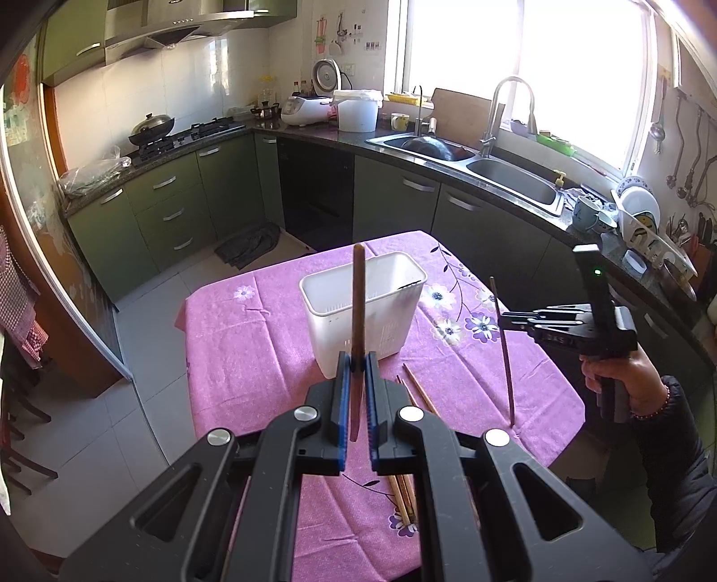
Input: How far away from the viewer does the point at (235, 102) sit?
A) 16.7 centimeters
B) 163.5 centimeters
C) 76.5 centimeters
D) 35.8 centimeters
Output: B
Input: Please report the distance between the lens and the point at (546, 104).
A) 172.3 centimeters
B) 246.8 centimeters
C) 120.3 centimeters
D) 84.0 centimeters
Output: D
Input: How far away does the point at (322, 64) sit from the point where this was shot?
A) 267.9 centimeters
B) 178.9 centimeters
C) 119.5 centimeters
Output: C
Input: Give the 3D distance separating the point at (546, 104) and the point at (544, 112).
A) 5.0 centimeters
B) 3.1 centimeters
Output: A
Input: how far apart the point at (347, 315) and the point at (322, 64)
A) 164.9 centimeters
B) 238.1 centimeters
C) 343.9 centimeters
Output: A
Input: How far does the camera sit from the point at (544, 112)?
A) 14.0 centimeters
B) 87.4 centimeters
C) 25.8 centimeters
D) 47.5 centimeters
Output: B
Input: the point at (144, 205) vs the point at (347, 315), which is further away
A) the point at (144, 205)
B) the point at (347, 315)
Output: A
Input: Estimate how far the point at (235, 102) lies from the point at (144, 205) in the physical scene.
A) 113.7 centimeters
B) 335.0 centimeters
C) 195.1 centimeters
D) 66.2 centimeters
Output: A
